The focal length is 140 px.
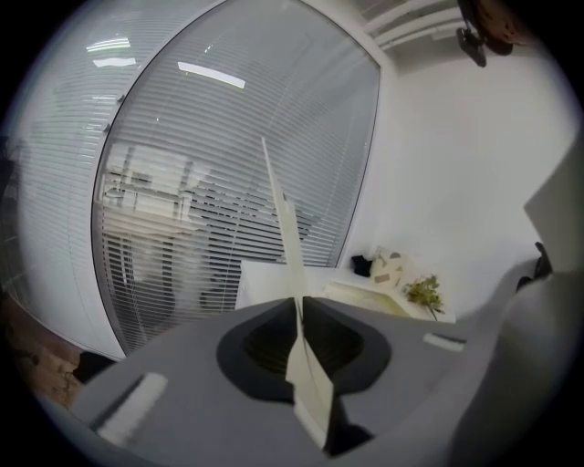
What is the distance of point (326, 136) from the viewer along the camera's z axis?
53.8 centimetres

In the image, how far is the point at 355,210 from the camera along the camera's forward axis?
67.8 cm

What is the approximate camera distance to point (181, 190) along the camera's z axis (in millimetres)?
352

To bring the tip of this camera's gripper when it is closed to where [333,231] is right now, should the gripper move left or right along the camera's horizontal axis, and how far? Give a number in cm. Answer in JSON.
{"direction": "right", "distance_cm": 19.0}

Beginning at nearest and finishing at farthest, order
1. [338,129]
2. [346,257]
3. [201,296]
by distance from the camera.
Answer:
[201,296] → [338,129] → [346,257]

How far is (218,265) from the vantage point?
457mm

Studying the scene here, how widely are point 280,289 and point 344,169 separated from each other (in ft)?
2.004

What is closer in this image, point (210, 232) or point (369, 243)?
point (210, 232)

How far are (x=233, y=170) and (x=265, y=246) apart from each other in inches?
11.90

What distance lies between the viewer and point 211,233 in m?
0.425

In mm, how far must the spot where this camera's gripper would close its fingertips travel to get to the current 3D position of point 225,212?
422

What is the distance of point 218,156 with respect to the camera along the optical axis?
1.250 feet

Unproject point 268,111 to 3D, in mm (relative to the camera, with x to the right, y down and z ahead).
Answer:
(-95, -448, 409)

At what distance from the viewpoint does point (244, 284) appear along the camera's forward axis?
385 mm

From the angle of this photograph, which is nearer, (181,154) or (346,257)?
(181,154)

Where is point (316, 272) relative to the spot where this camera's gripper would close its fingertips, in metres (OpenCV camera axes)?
(0.086, 0.120, 0.459)

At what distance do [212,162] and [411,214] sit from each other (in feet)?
3.233

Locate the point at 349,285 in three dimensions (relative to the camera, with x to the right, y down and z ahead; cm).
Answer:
(16.6, 15.9, 37.8)

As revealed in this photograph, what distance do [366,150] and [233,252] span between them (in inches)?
33.23

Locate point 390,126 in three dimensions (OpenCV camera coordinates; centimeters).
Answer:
(64.8, -71.6, 67.6)

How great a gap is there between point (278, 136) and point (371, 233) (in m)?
0.728

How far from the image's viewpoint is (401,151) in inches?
28.05

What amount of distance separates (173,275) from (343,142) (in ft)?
3.019

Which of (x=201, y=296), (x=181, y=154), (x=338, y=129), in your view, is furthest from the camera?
(x=338, y=129)

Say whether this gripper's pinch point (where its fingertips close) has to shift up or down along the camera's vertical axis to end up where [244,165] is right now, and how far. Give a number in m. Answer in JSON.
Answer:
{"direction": "up", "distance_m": 0.281}

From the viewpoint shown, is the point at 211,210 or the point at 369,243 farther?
the point at 369,243

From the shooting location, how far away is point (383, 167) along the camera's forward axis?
709mm
